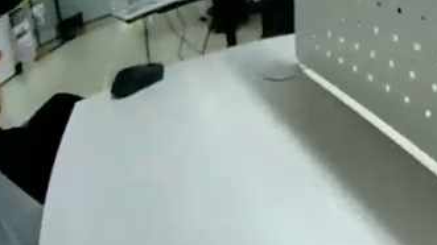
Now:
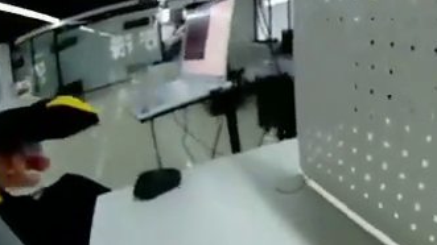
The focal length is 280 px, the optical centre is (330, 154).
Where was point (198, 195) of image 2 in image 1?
[181, 88]
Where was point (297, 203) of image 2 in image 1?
[289, 92]
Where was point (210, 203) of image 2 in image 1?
[191, 94]
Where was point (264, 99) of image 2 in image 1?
[268, 18]
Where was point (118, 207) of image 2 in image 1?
[92, 109]
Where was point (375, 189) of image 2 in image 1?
[381, 67]
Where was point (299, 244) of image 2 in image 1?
[285, 133]
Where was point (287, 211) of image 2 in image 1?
[276, 99]
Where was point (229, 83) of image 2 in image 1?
out of view
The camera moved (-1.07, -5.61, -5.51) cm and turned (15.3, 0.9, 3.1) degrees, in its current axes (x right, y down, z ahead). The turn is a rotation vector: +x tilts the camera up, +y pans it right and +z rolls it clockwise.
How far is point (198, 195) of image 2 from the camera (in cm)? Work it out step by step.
Same point in image 1: (181, 88)
Lens distortion: too large to triangulate
Depth by eye ≈ 42.5 cm
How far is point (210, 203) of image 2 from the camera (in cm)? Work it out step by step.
Same point in image 1: (191, 94)
Lens distortion: too large to triangulate
Depth by eye ≈ 40.6 cm
